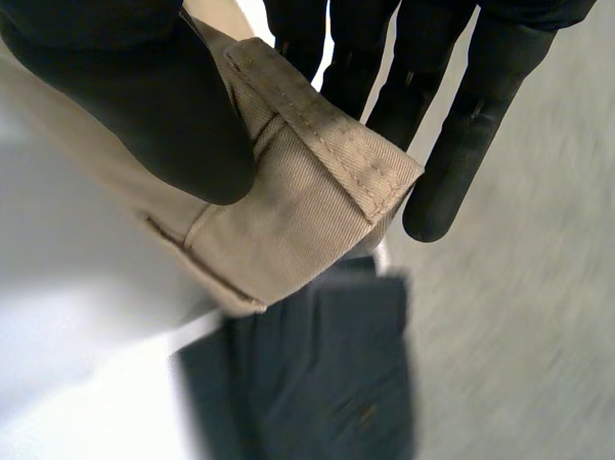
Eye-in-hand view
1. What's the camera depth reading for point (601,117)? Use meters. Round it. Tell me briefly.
From the viewpoint of this photo, point (601,117) is 0.49 m away.
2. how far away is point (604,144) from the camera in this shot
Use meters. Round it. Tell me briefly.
The depth of point (604,144) is 0.50 m.
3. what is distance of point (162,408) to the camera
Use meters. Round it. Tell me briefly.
Relative to the camera, point (162,408) sits at a depth of 0.23 m.
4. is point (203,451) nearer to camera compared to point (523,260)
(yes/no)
Yes.
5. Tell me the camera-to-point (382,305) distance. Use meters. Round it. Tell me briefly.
The distance from the camera to point (382,305) is 0.36 m.
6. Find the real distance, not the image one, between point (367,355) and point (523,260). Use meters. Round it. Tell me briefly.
Measured point to point, point (367,355) and point (523,260) are 0.34 m apart.
